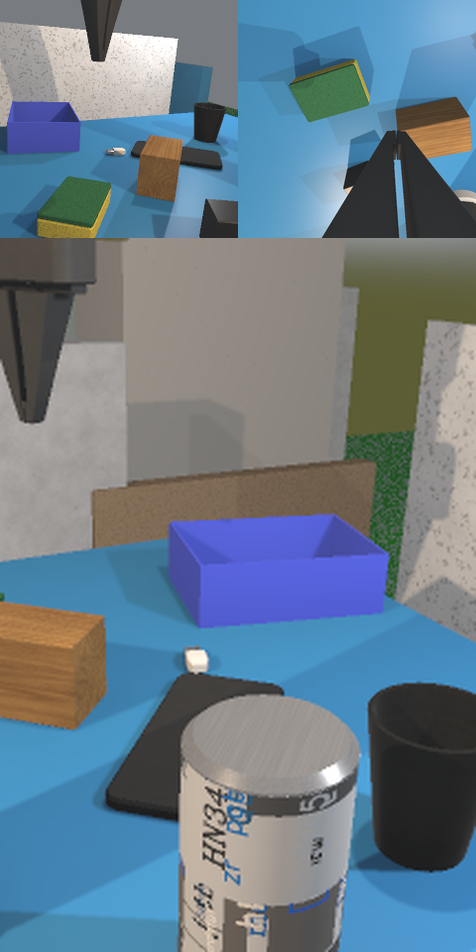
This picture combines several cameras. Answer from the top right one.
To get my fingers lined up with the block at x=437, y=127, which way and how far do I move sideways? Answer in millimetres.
57 right
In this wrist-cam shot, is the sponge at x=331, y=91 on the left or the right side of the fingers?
left
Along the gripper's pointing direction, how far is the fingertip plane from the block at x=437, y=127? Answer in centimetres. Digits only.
11.1
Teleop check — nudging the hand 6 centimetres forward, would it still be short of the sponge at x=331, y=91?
yes
